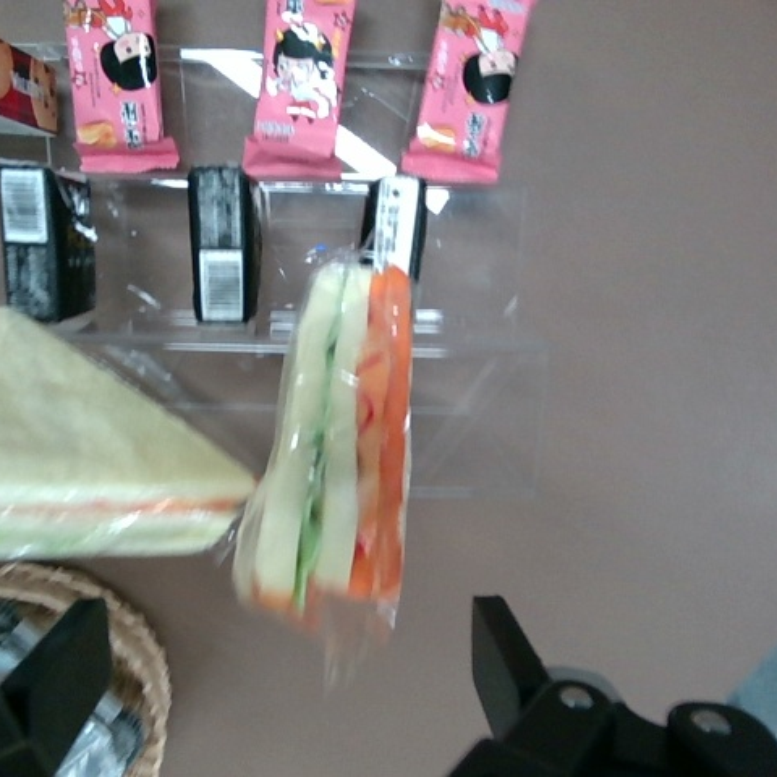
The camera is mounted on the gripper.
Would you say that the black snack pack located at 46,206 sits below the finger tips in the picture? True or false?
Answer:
False.
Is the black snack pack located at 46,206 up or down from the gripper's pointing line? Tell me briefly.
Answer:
The gripper should go up.
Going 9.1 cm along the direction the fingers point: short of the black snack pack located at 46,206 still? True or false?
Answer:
True
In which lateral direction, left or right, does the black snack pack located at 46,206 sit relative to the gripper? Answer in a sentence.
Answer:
Horizontally, the black snack pack located at 46,206 is offset from the gripper to the left.
